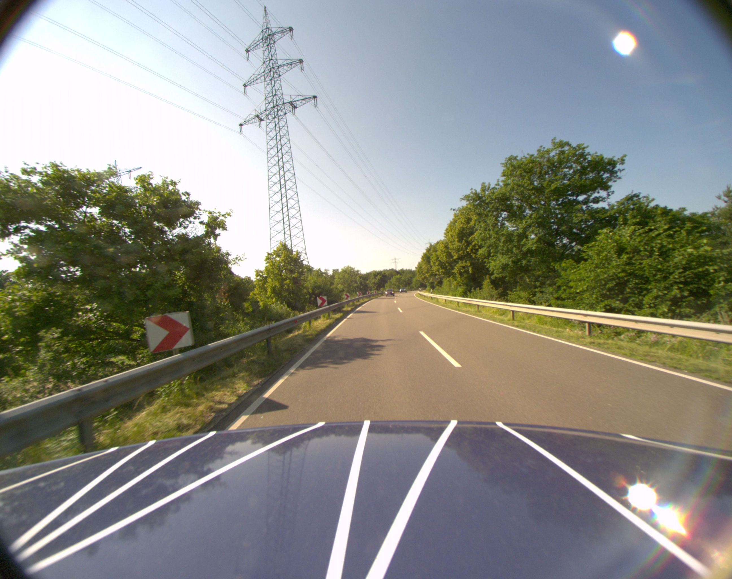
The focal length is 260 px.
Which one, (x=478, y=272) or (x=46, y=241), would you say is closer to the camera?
(x=46, y=241)

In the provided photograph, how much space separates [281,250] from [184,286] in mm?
11444

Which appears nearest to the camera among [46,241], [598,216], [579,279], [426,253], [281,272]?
[46,241]

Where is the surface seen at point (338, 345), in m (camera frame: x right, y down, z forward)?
(-0.89, 1.61, 7.81)

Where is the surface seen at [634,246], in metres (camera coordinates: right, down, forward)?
(9.06, -1.55, 8.70)

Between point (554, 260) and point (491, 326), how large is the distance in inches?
276

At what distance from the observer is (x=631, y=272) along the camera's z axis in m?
8.62

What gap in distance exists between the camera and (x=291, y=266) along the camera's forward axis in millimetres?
18666

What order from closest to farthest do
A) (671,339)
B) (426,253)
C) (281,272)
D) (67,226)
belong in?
(671,339)
(67,226)
(281,272)
(426,253)

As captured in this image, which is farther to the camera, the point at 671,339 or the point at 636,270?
the point at 636,270

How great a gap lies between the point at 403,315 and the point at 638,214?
11573 millimetres

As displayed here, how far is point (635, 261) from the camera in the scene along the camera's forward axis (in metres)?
8.87

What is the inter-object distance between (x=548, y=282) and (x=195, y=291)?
660 inches

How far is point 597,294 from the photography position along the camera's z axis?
967 cm

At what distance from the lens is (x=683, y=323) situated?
7805 millimetres

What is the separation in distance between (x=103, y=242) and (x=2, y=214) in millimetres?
1625

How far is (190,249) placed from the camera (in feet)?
23.9

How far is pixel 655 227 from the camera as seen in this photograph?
10693 mm

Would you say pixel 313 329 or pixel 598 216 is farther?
pixel 598 216

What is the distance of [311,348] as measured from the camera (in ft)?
24.4

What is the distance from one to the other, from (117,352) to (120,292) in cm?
371

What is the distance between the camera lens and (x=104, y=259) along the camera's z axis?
565 cm

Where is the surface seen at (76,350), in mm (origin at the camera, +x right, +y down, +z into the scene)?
(-7901, 1584, 6973)
